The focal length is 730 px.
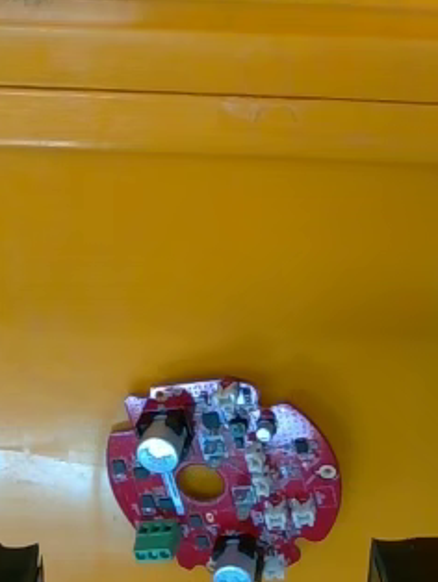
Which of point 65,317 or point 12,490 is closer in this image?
point 65,317

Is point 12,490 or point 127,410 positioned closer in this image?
point 127,410

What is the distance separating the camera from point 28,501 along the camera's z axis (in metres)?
0.309

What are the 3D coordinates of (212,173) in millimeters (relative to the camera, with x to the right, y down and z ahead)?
(-2, -41, 250)

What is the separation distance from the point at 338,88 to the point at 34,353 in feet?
0.532

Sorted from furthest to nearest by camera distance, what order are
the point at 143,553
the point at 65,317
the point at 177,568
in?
the point at 177,568
the point at 143,553
the point at 65,317

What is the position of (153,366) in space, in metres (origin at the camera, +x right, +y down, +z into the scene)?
(-0.025, 0.028, 0.282)

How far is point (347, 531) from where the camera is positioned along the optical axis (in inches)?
12.34

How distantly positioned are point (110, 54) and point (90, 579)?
0.240 meters

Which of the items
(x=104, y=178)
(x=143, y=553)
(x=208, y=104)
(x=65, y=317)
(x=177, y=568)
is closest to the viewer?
(x=208, y=104)

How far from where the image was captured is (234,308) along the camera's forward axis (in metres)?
0.271

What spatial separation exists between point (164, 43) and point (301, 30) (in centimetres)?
6.3

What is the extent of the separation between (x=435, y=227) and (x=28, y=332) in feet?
0.505

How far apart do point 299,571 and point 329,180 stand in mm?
173

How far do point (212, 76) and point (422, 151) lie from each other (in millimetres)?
56

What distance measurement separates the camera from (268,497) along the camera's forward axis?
0.952 feet

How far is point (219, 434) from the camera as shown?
0.923 feet

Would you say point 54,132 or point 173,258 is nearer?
point 54,132

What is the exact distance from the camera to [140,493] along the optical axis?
30.0cm

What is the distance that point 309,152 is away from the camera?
0.596 ft

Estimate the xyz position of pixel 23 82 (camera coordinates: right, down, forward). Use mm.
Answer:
(-48, -51, 175)

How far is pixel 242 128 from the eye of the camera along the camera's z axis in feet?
0.588

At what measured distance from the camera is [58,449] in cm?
29.8
